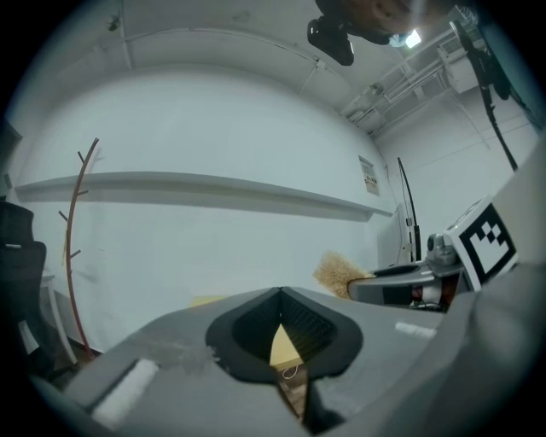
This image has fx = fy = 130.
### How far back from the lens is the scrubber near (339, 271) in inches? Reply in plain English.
The depth is 6.0 inches.

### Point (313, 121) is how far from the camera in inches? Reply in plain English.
The depth is 43.1 inches.

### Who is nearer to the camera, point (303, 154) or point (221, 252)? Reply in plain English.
Point (221, 252) is the nearer one.

